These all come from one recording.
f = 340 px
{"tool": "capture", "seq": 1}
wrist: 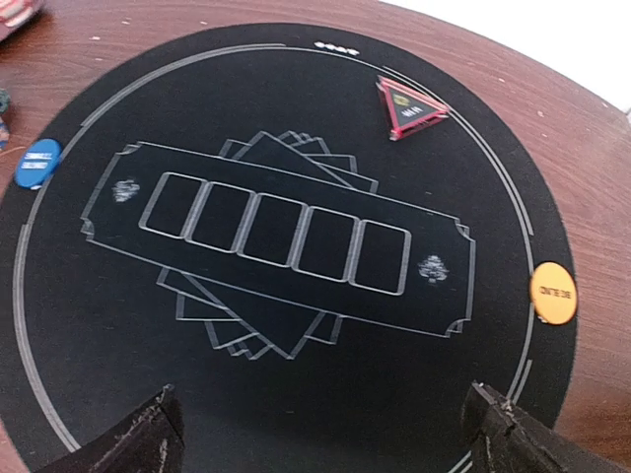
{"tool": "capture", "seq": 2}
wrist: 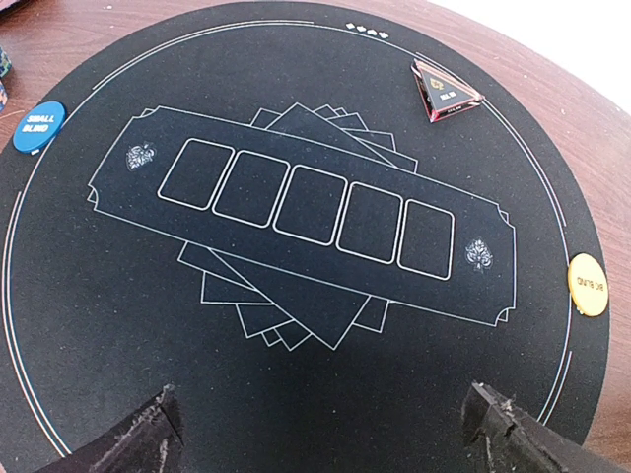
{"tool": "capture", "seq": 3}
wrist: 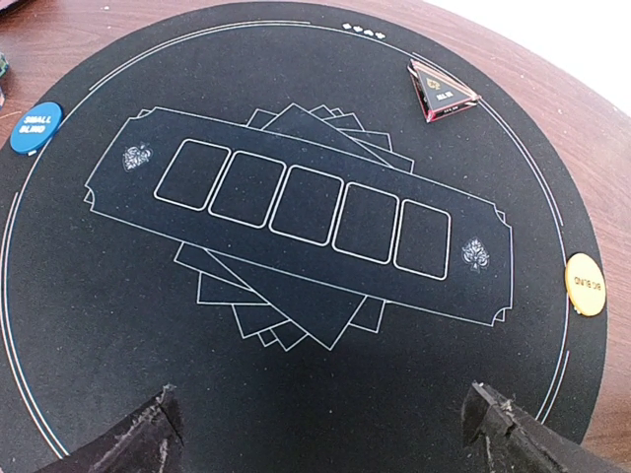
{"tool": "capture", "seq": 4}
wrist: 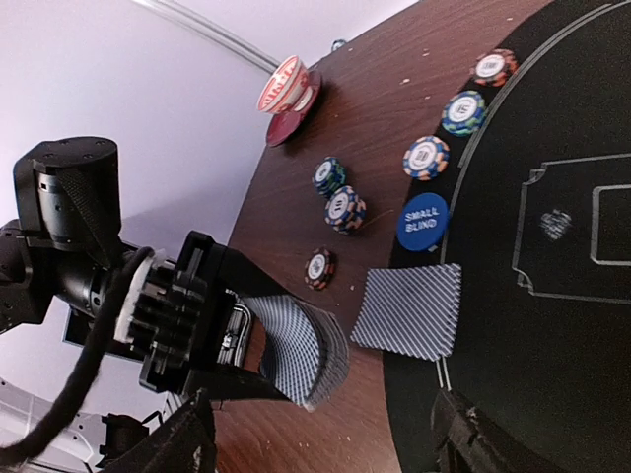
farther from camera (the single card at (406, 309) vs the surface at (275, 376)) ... single card at (406, 309)
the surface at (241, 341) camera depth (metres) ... 0.408
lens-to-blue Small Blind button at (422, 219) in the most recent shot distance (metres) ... 0.250
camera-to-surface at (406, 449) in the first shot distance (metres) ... 0.163
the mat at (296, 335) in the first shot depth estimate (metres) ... 0.186
